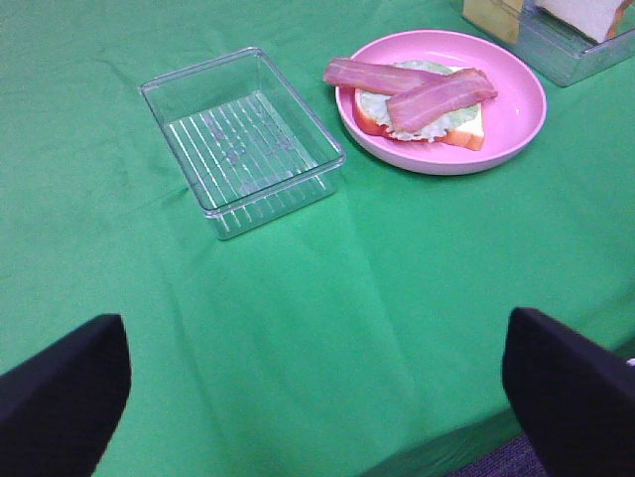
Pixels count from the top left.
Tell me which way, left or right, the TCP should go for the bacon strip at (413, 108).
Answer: Right
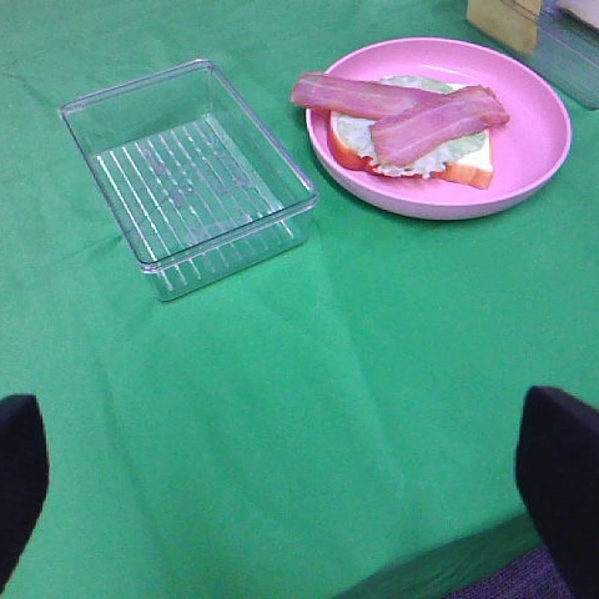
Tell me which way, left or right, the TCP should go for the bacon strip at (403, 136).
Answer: Right
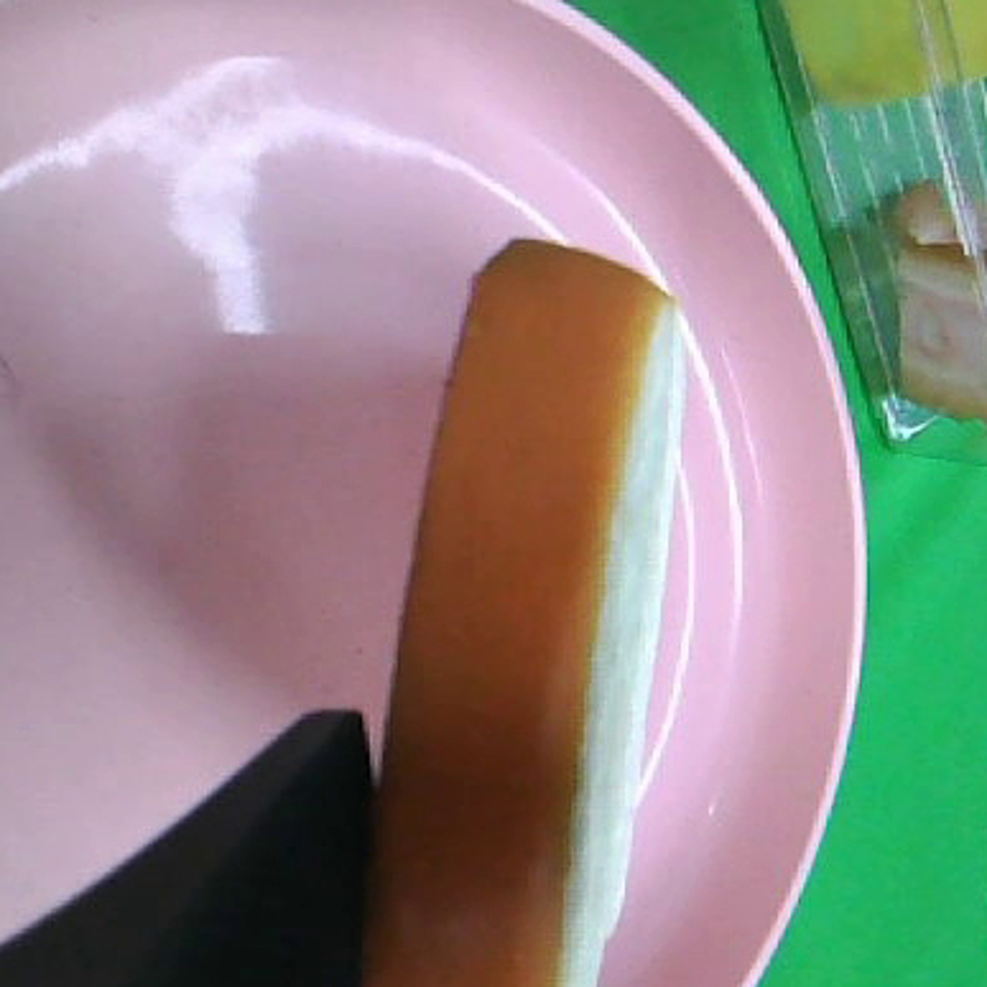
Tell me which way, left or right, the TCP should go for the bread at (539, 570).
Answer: Left
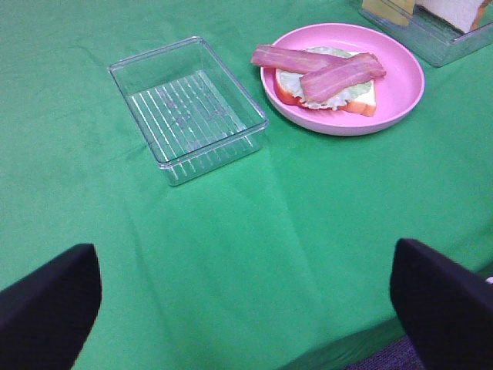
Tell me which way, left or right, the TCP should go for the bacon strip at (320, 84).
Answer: Right
